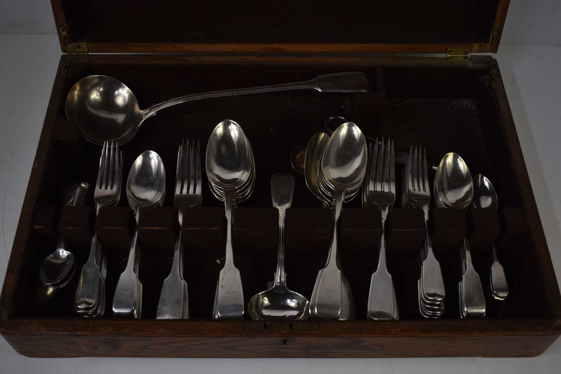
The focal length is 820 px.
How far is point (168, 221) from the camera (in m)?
0.769
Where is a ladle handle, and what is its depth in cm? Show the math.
Location: (312, 84)
Opposite edges: (142, 111), (366, 78)
Span in pixels = √((366 − 142)² + (111 − 78)²) = 226 px
Real span ≈ 24.7 cm
Depth = focal length × real span / span in pixels = 820 × 24.7 / 226 = 89.6 cm
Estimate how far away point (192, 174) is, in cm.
83.5
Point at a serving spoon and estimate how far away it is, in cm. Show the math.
Location: (126, 114)
Opposite edges: (68, 114), (366, 78)
Span in pixels = √((366 − 68)² + (114 − 78)²) = 300 px
Real span ≈ 32.3 cm
Depth = focal length × real span / span in pixels = 820 × 32.3 / 300 = 88.3 cm
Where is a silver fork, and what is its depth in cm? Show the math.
Location: (181, 201)
Opposite edges: (171, 317), (193, 139)
Span in pixels = √((193 − 171)² + (317 − 139)²) = 179 px
Real span ≈ 17.8 cm
Depth = focal length × real span / span in pixels = 820 × 17.8 / 179 = 81.5 cm
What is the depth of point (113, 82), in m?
0.890
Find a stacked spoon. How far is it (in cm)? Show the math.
Location: (231, 192)
Opposite edges: (229, 119), (229, 318)
Span in pixels = 318 − 119 = 199 px
Real span ≈ 19.9 cm
Depth = focal length × real span / span in pixels = 820 × 19.9 / 199 = 82.0 cm
